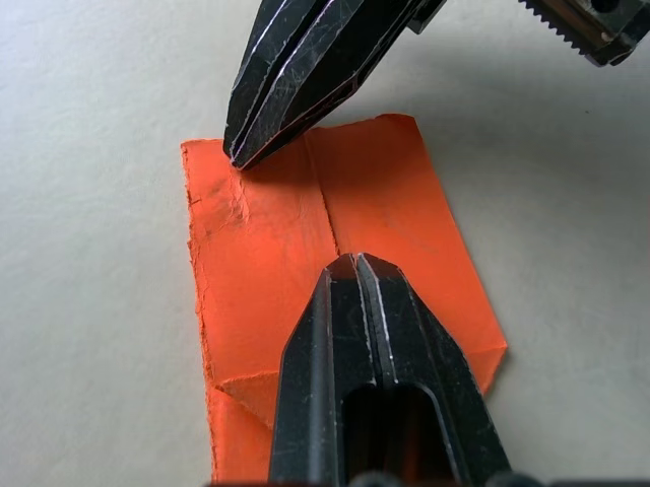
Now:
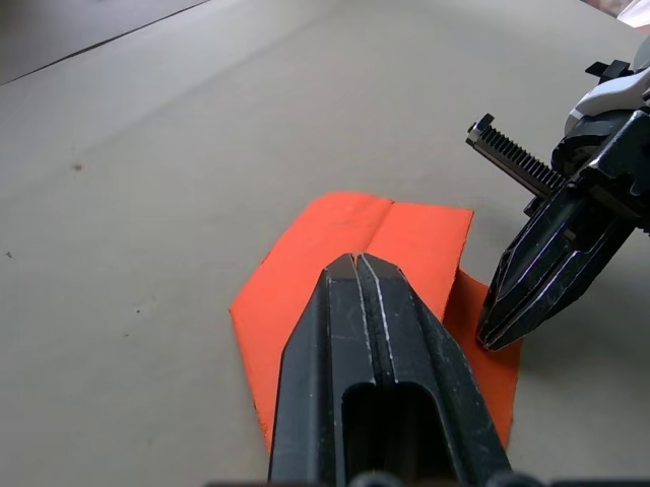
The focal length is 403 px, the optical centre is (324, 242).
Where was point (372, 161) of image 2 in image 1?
[219, 58]
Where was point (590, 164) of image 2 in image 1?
out of view
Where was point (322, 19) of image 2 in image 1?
out of view
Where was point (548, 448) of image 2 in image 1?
[558, 437]
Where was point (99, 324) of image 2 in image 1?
out of view
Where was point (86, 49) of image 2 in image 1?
out of view
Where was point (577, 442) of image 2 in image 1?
[601, 411]
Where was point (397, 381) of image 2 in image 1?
on the gripper
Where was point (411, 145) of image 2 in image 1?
hidden
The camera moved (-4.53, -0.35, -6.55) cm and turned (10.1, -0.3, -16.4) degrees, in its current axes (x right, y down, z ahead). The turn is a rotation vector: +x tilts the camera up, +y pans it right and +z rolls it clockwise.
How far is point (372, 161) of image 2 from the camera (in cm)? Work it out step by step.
Match in image 1: (219, 58)
Lens distortion: small
With the camera's turn undone = (219, 58) rotated by (-10.1, 0.3, 16.4) degrees = (271, 118)
Disparity in x = 271 − 372 = -101 px
Pixels from centre = 271 − 324 = -53 px
Depth = (focal length × move right − pixels from centre × move ahead) ÷ disparity = (403 × (-4.53) − (-53) × (-6.55)) ÷ (-101) = (-1825.59 − 347.15) ÷ (-101) = -2172.74 ÷ (-101) = 21.5 cm
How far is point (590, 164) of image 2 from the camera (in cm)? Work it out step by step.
Match in image 1: out of view, so can't triangulate
Depth by eye ≈ 14.3 cm
